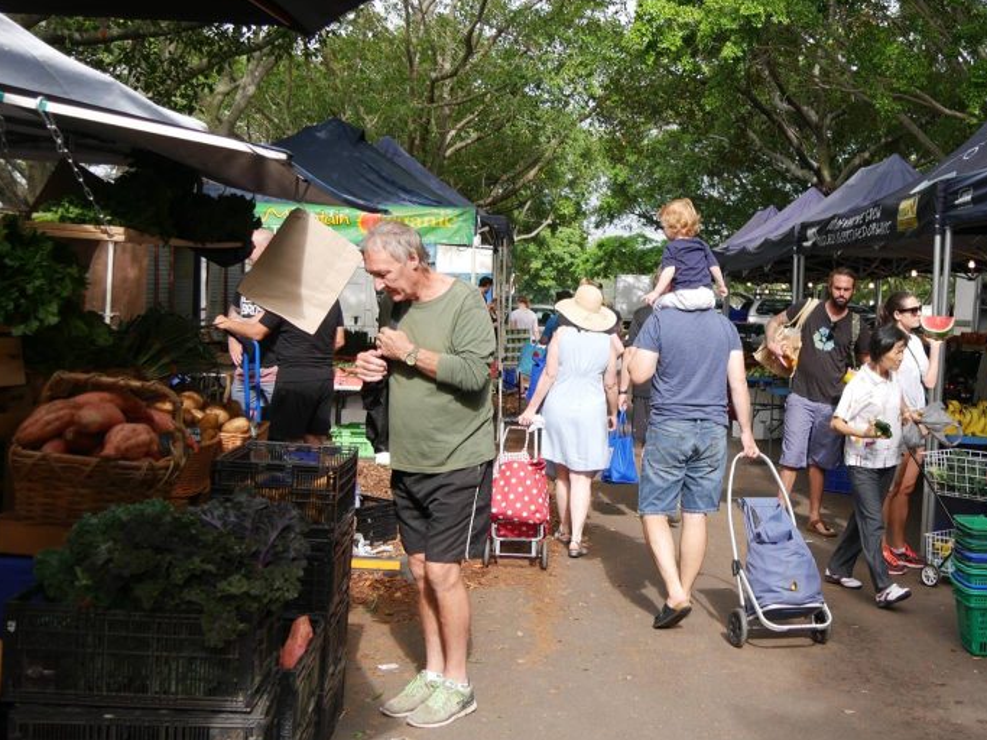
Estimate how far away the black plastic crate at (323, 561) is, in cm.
473.0
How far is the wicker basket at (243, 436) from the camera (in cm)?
567.0
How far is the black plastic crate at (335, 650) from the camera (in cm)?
501.8
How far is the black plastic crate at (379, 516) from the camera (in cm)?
777.7
